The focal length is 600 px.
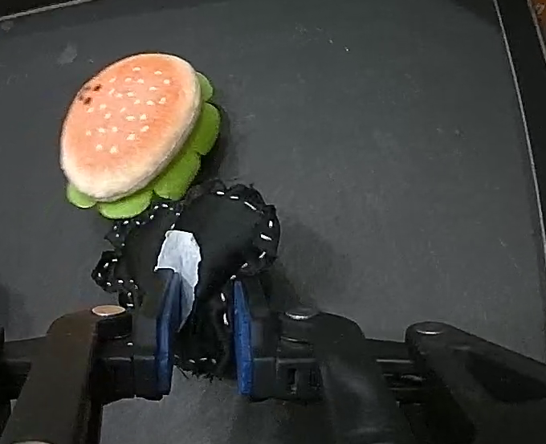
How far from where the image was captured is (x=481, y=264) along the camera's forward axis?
18.3 cm

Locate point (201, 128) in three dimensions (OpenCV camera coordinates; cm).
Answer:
(-2.4, -3.2, 20.2)

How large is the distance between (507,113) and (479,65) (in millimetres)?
22

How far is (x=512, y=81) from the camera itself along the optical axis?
201 mm

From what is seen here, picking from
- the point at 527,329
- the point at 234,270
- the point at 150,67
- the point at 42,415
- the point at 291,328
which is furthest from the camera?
the point at 150,67

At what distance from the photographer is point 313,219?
200 millimetres

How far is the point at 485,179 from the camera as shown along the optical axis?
19.2cm

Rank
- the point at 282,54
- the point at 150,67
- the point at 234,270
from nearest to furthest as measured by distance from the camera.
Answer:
1. the point at 234,270
2. the point at 150,67
3. the point at 282,54

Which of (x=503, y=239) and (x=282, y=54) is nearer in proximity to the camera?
(x=503, y=239)

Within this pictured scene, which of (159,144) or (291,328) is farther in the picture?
(159,144)

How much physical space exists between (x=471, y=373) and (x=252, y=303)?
4.7 centimetres

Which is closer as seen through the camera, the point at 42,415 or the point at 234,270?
the point at 42,415

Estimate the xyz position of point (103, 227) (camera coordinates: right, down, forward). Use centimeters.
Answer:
(-6.2, 0.3, 21.3)

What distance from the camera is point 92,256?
8.28 inches

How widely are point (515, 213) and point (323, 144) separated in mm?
71

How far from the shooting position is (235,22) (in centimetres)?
23.5

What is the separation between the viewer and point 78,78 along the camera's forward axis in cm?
24.2

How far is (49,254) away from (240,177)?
7.8 cm

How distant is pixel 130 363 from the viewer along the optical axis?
0.309ft

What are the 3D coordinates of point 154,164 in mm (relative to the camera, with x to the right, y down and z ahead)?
(-38, -18, 188)

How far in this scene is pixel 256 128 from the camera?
0.708ft

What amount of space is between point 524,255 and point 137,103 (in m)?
0.137

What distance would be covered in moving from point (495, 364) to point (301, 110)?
14.6cm
